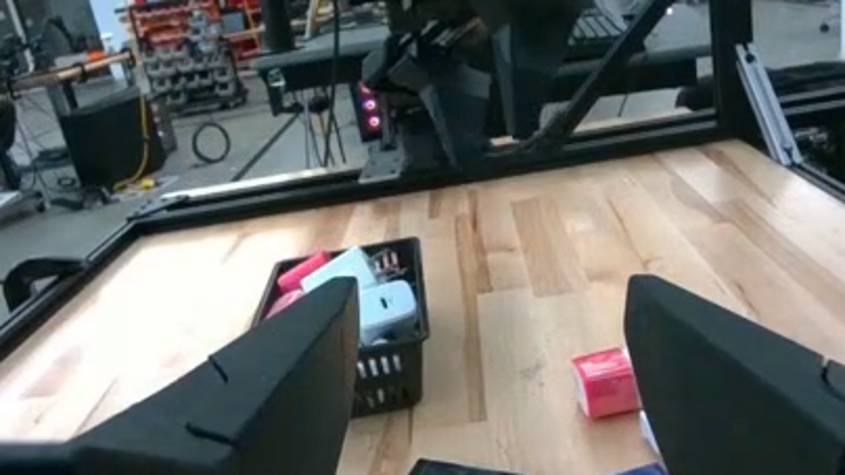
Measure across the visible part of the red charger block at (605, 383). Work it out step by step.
Actual size ~ 3.4 cm
Edges: (599, 351), (612, 415)
Size in pixels = sqrt((612 - 599)**2 + (415 - 351)**2) = 65 px
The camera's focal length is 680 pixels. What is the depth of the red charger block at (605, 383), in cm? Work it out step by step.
Distance = focal length * actual size / size in pixels = 680 * 3.4 / 65 = 35.6 cm
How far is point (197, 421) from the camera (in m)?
0.06
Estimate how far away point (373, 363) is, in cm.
38.8
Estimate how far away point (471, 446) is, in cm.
35.9
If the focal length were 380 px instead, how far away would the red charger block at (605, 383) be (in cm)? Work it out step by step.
Distance = focal length * actual size / size in pixels = 380 * 3.4 / 65 = 19.9 cm
